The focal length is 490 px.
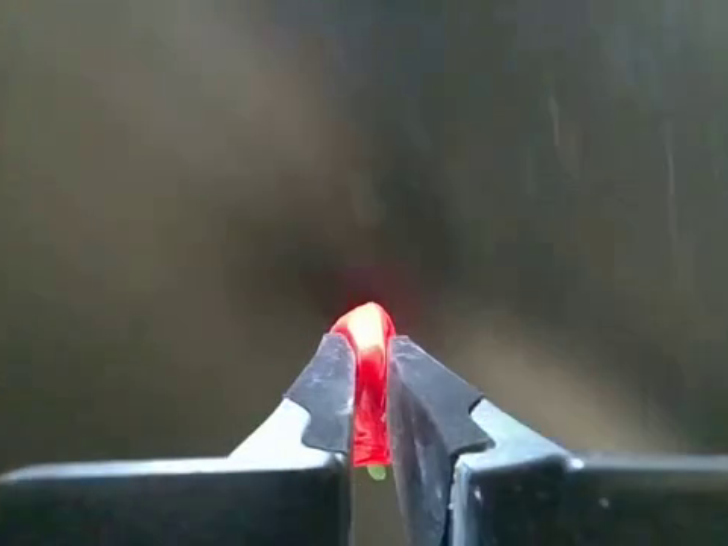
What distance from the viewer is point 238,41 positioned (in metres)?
0.143

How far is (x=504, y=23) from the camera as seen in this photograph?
14.0cm

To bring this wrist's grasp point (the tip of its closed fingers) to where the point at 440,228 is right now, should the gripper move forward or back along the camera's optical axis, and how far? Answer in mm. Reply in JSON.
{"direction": "forward", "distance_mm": 41}

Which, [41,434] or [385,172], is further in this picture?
[41,434]

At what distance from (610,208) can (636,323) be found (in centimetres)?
3.6

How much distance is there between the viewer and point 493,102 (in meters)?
0.144

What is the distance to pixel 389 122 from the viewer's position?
14.6 cm

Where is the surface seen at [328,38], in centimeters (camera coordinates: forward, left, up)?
(14.2, 1.1, 6.8)

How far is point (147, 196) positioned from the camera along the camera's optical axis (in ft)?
0.499

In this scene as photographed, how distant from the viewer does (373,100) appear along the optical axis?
14.5cm

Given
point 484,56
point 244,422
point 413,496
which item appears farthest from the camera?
point 244,422

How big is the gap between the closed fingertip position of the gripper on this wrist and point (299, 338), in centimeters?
5.5

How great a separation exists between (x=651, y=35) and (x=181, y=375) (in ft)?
0.570

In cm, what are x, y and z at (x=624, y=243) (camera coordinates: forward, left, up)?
(15.0, -7.6, 0.9)

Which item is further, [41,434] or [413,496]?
[41,434]

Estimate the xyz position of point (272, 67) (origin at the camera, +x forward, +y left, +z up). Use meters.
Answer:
(0.144, 0.027, 0.061)

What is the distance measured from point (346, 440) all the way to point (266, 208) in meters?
0.102

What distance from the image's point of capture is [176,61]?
0.475 feet

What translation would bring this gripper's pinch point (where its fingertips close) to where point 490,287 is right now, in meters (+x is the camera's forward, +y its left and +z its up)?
(0.044, -0.035, 0.014)

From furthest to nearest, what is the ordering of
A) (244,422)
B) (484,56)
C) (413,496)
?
(244,422)
(484,56)
(413,496)

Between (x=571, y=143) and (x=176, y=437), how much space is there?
0.517 feet

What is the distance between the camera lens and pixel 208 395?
0.535ft

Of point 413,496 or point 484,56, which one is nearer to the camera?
point 413,496

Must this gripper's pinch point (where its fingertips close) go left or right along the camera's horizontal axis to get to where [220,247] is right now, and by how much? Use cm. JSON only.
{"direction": "left", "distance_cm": 4.9}

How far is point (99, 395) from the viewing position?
0.165 metres

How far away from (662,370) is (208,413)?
14.5cm

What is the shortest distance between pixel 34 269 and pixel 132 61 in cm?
7.6
